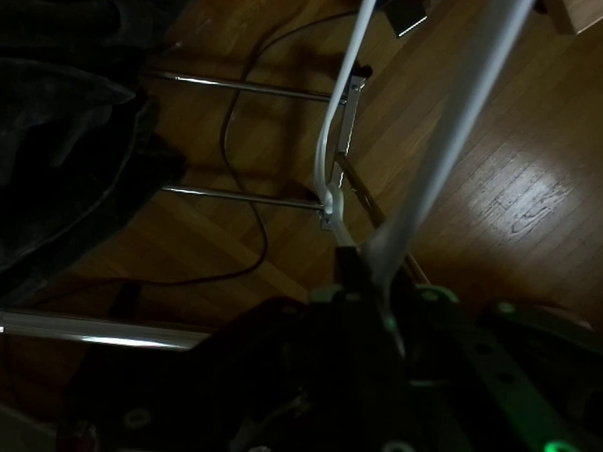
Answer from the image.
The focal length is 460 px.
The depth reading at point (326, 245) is 1.270 m.
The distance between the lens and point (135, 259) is 1.233 m.
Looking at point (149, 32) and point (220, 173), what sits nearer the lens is point (149, 32).
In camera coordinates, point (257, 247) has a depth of 1.250 m.
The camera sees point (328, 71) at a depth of 1.113 m.
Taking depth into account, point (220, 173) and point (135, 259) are 0.337 m apart.
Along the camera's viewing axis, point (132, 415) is 0.083 m out.
